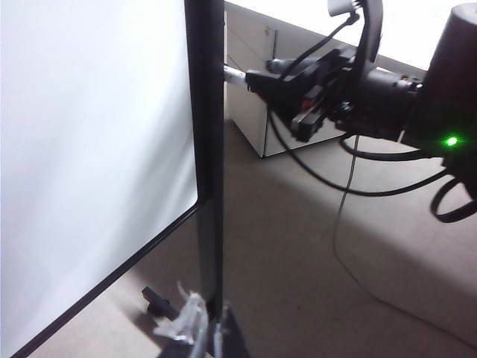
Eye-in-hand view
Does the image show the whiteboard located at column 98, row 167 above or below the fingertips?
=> above
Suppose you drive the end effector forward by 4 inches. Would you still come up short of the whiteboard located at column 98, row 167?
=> yep
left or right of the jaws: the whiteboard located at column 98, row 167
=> left
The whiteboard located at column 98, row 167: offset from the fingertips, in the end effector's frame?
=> 4.8 inches left / 2.2 inches down / 7.9 inches forward
